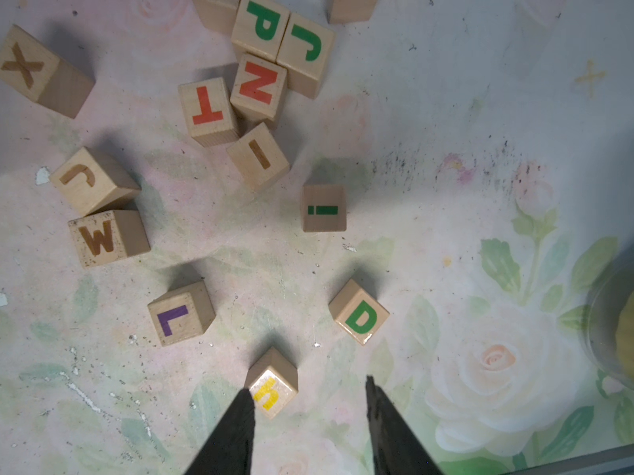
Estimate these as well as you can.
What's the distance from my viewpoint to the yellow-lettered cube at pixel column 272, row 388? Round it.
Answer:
Roughly 19cm.
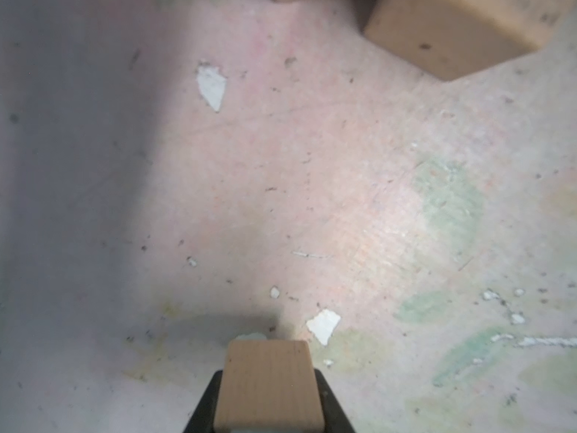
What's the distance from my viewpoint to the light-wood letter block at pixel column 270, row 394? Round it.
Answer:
Roughly 7cm.
